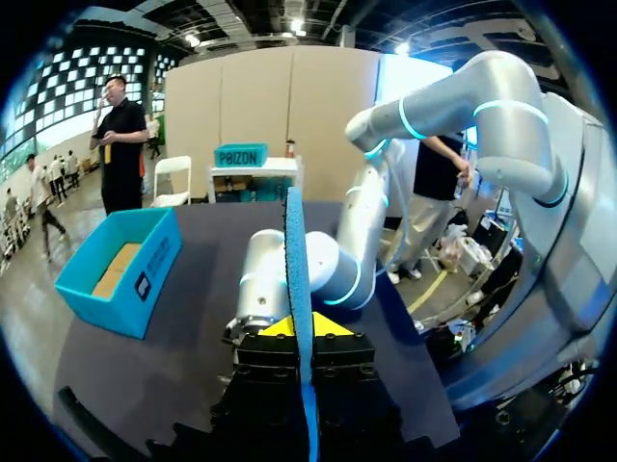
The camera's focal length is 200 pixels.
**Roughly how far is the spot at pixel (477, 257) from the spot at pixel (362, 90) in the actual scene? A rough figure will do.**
2.0 meters

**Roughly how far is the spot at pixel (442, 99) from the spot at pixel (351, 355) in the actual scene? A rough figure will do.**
0.4 meters

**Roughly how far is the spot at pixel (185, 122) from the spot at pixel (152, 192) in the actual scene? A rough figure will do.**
1.8 meters

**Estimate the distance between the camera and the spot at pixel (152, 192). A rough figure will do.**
2.7 meters

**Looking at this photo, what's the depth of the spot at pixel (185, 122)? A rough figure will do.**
1.7 meters

